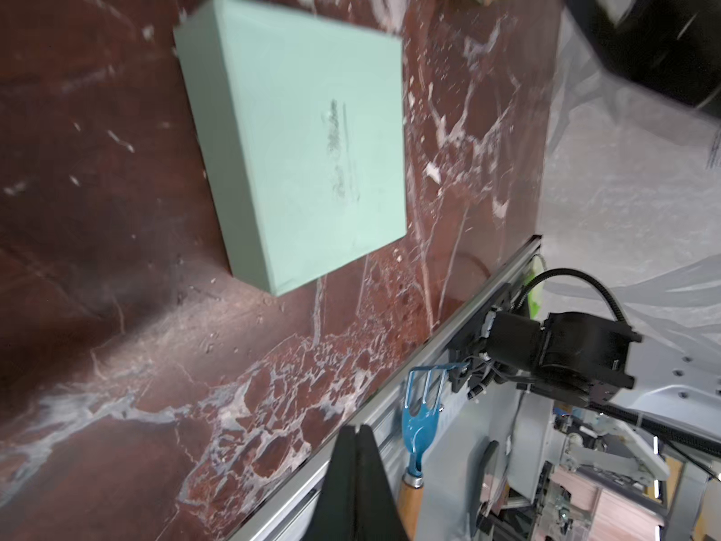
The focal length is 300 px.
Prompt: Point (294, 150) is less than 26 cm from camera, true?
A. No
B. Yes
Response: B

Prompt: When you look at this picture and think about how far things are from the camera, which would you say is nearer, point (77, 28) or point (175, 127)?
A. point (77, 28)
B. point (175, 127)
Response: A

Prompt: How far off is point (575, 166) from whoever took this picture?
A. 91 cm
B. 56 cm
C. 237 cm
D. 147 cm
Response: B

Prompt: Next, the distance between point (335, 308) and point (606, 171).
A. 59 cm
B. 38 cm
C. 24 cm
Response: A

